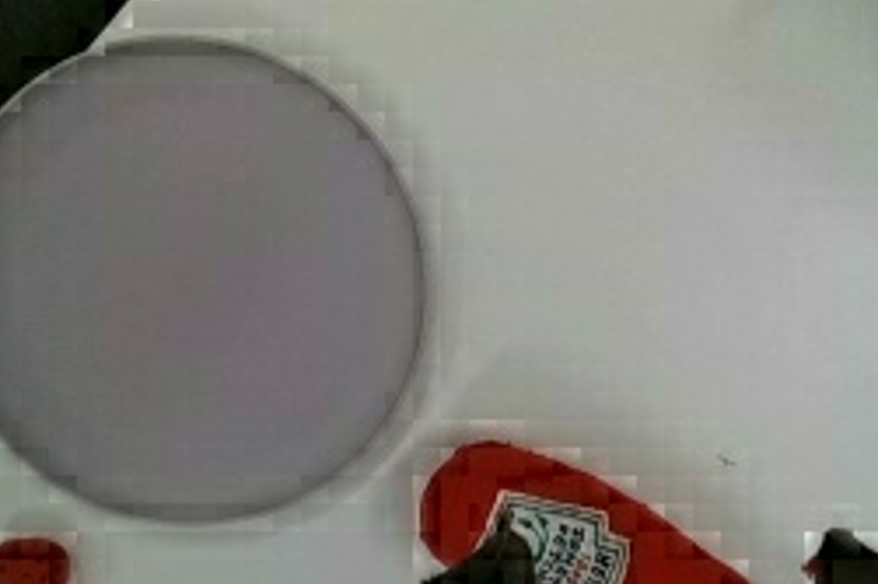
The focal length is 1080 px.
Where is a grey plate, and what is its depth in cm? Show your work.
Position in the image: (183, 278)
Opposite edges: (183, 40), (183, 519)
Apparent span = 519 - 40 = 479 px
Real span ~ 24.1 cm
Depth = focal length * real span / apparent span = 1080 * 24.1 / 479 = 54.3 cm
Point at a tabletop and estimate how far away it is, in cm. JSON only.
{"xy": [799, 288], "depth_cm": 57.1}
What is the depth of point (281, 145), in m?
0.544
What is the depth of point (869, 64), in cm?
57.8
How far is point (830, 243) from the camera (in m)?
0.573
